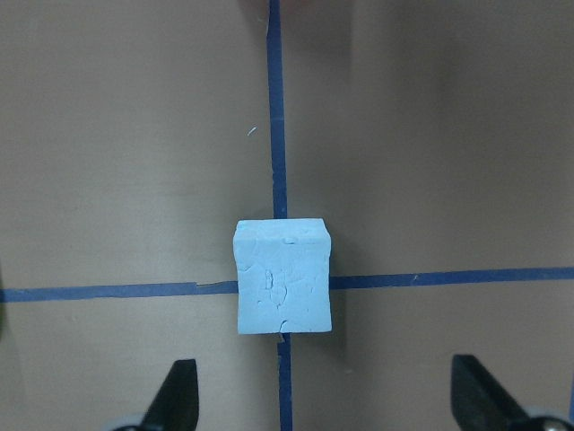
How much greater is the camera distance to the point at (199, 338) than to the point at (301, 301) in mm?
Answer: 66 millimetres behind.
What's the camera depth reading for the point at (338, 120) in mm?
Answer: Looks like 290 millimetres.
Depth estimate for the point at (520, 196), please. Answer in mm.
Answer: Somewhere near 306 millimetres.
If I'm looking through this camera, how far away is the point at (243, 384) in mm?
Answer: Its depth is about 327 millimetres.
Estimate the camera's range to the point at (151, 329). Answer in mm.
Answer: I'd estimate 315 millimetres.
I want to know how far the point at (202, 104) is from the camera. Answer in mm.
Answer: That's 285 millimetres.
